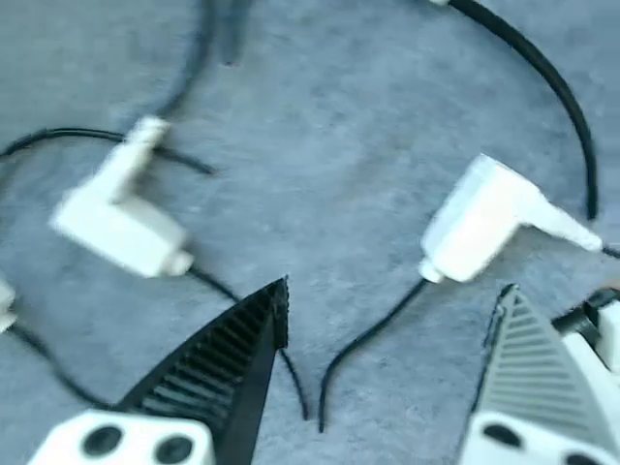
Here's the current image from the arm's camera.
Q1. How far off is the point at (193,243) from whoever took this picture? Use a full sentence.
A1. From where the picture was taken, the point at (193,243) is about 0.217m away.

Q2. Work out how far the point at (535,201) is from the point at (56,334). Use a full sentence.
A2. The point at (56,334) lies at a distance from the point at (535,201) of about 0.256m.

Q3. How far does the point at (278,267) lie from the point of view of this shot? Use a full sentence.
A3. Judging by eye, the point at (278,267) is 0.219m from the camera.

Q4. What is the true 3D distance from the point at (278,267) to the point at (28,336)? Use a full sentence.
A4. The actual distance between the point at (278,267) and the point at (28,336) is close to 0.155m.

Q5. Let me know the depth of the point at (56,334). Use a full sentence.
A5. Measured from the camera, the point at (56,334) is 0.250m away.

